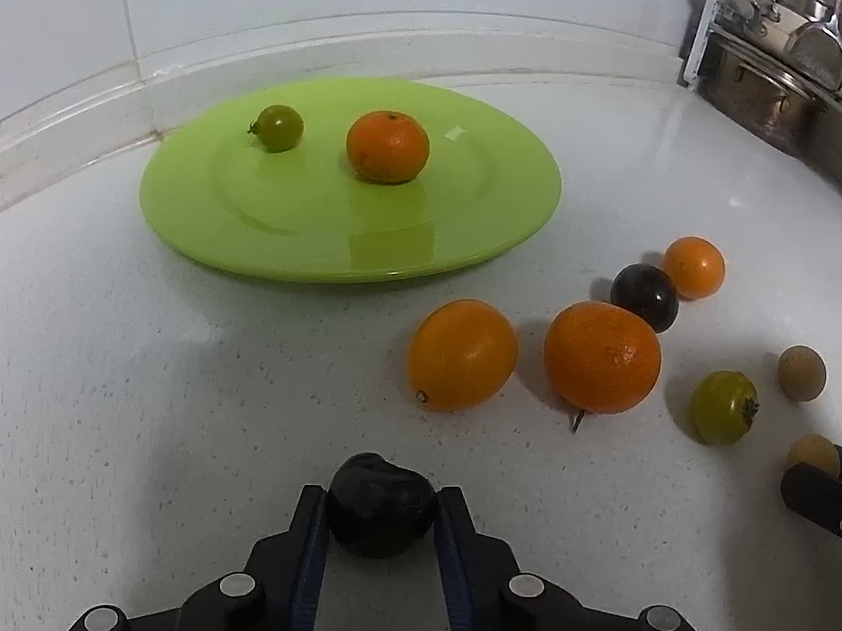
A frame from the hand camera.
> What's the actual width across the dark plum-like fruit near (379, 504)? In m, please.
roughly 0.027 m
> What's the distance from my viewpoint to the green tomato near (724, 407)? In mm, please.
Approximately 127 mm.
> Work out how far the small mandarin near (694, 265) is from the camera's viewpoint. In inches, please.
Estimated at 6.7 in.
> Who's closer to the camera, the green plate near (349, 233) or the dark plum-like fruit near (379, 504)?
The dark plum-like fruit is nearer.
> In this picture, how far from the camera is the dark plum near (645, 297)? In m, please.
Its depth is about 0.155 m.
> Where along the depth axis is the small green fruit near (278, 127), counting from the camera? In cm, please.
22.1 cm from the camera.
